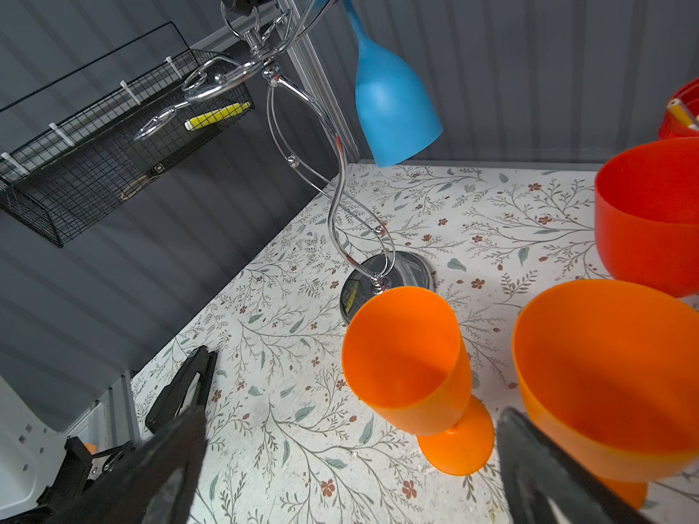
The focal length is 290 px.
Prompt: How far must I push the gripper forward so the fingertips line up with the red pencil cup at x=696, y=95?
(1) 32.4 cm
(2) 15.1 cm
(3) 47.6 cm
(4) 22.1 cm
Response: (4) 22.1 cm

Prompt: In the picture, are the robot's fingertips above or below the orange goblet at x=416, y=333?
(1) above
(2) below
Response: (2) below

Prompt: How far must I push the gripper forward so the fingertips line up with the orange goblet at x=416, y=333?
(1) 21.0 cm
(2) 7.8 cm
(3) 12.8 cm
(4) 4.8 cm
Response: (3) 12.8 cm

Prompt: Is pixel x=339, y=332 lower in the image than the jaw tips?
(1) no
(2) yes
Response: (1) no

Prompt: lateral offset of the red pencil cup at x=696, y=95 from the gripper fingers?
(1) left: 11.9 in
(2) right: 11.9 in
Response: (2) right: 11.9 in

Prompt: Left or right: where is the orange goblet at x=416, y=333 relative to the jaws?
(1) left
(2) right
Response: (2) right

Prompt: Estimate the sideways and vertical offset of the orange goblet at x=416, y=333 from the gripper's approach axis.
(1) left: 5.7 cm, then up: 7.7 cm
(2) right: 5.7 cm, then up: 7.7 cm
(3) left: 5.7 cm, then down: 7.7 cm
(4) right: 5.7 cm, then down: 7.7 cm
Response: (4) right: 5.7 cm, then down: 7.7 cm

